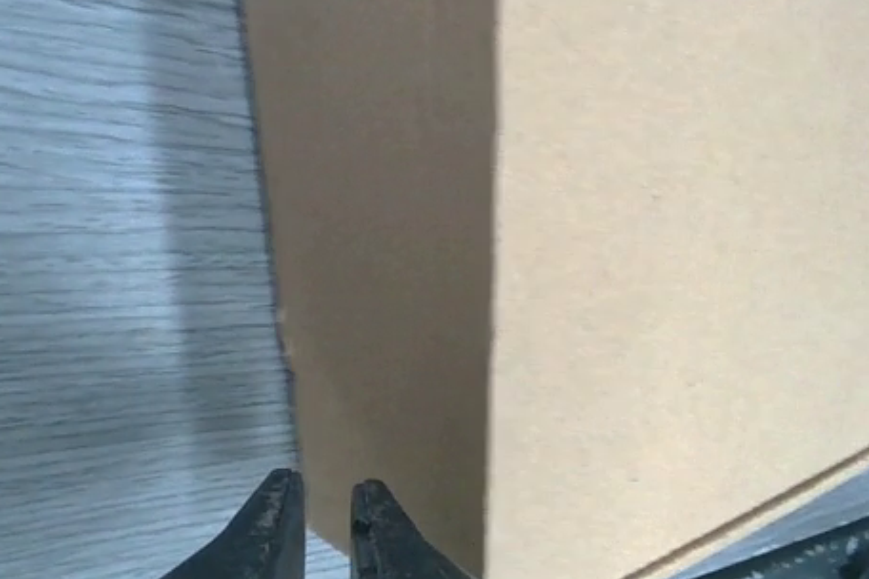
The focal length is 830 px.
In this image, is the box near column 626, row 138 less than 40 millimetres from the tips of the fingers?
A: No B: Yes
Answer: A
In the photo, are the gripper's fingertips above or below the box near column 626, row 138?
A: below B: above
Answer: A
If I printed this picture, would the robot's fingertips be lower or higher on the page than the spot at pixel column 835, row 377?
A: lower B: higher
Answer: A
